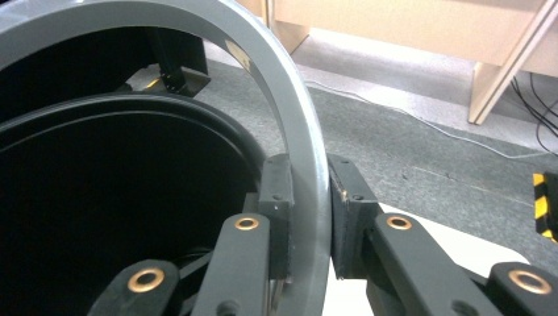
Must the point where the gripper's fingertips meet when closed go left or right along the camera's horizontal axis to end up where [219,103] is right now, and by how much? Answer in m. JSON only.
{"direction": "left", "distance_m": 0.349}

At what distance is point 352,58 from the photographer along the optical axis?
1920 millimetres

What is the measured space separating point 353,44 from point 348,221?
220.6 cm

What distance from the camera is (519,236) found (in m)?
1.090

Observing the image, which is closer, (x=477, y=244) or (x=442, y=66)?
(x=477, y=244)

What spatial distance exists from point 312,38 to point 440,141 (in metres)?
1.192

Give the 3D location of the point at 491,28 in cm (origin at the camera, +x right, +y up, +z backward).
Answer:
(88.7, 54.1, -118.3)

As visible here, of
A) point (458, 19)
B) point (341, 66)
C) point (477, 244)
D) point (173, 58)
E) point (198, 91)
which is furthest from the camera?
point (341, 66)

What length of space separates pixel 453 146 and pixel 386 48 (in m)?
0.954

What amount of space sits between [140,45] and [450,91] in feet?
5.734

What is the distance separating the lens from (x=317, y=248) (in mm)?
82

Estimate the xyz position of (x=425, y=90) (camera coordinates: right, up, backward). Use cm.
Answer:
(87.0, 40.2, -168.5)

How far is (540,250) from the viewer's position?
3.453ft

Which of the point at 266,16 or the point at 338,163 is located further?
the point at 266,16

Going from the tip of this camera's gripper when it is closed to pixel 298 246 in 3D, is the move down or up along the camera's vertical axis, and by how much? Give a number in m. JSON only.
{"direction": "down", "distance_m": 0.020}

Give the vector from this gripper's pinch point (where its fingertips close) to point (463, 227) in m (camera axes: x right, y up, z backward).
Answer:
(0.720, -0.265, -1.006)

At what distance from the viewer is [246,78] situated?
70.25 inches

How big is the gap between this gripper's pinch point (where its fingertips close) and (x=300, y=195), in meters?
0.023

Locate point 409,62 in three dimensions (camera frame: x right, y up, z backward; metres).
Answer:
(0.865, 0.630, -1.877)

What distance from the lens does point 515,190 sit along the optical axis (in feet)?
4.002

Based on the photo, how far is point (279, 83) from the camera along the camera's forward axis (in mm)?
107

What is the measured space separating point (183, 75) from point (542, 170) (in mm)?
1880

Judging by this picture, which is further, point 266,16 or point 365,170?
point 266,16

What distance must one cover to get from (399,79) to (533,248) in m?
1.094

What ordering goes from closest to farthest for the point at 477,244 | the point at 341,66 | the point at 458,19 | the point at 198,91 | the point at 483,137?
the point at 477,244, the point at 458,19, the point at 483,137, the point at 198,91, the point at 341,66

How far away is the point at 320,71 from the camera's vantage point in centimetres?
182.7

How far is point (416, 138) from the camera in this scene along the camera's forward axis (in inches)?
56.16
